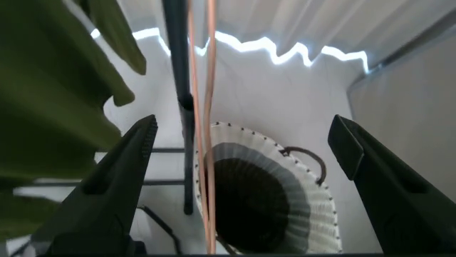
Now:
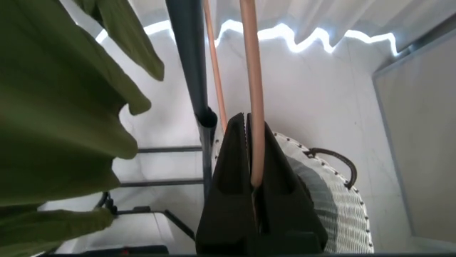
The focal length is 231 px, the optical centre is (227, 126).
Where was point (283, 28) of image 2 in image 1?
[266, 41]
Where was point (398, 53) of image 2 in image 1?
[369, 71]
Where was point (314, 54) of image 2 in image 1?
[294, 67]
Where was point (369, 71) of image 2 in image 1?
[344, 86]
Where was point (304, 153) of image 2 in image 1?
[280, 151]
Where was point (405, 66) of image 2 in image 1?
[374, 81]
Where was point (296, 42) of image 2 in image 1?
[278, 55]
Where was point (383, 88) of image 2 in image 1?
[356, 101]
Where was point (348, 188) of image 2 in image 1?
[319, 185]
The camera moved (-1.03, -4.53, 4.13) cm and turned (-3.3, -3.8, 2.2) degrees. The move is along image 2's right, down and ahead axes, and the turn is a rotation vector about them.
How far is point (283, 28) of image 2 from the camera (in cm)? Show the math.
Match in image 1: (266, 41)
Lens distortion: small
With the camera's turn undone = (266, 41) rotated by (3.3, 3.8, -2.2) degrees = (279, 22)
Disparity in y = 22 - 28 = -6 px, too small to triangulate
Depth ≈ 122.0 cm
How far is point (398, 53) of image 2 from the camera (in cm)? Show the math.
Match in image 1: (369, 71)
Lens distortion: small
With the camera's turn undone = (369, 71) rotated by (3.3, 3.8, -2.2) degrees = (391, 48)
Disparity in x = 391 - 398 = -7 px, too small to triangulate
Depth ≈ 122.0 cm
